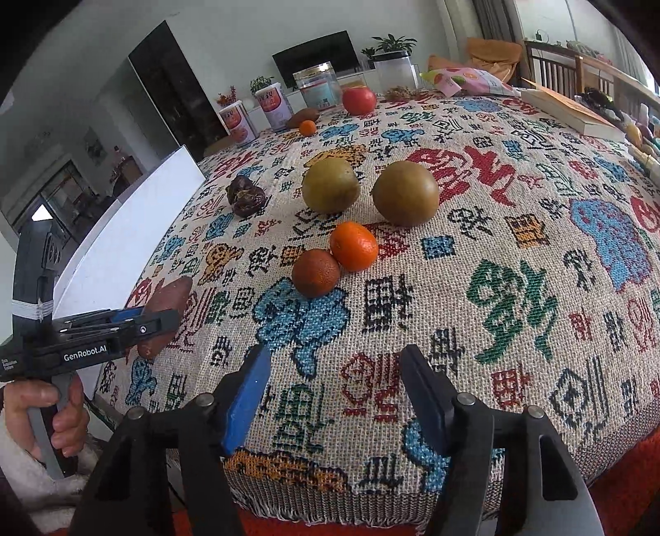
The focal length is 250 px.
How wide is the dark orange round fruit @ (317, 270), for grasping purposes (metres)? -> Roughly 0.031 metres.
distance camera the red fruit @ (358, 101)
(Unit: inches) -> The depth is 15.2 inches.
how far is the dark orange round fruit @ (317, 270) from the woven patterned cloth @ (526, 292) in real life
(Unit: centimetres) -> I get 12.8 centimetres.
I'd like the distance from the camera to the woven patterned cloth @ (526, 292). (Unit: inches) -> That's 4.6 inches.
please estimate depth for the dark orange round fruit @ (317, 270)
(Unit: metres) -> The camera is 0.152 metres from the dark orange round fruit @ (317, 270).
